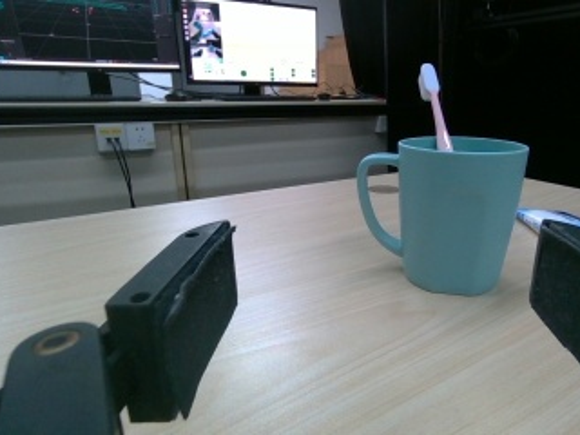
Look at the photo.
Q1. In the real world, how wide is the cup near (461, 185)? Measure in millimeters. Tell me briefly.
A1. To grasp the cup near (461, 185), the gripper must open about 106 mm.

